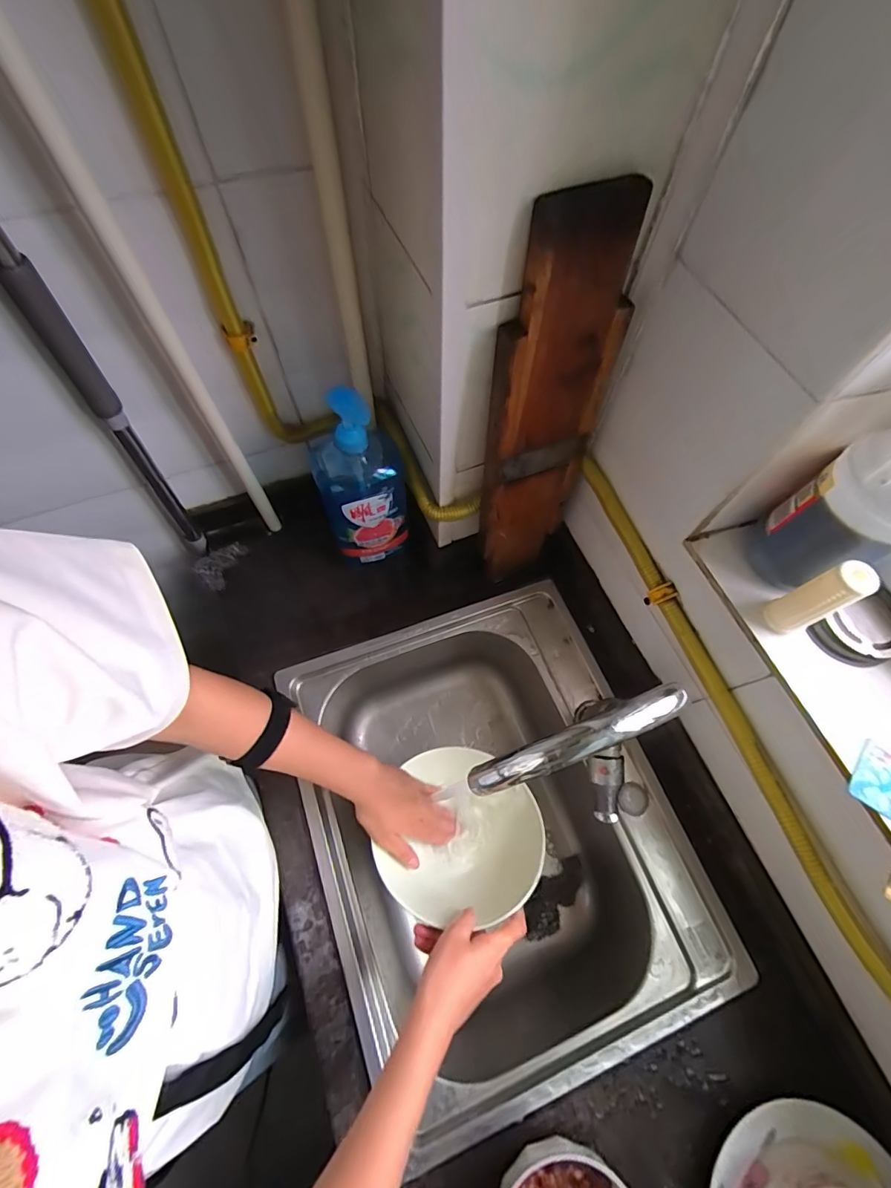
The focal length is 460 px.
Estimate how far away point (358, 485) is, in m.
0.54
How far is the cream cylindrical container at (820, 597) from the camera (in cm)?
38.5
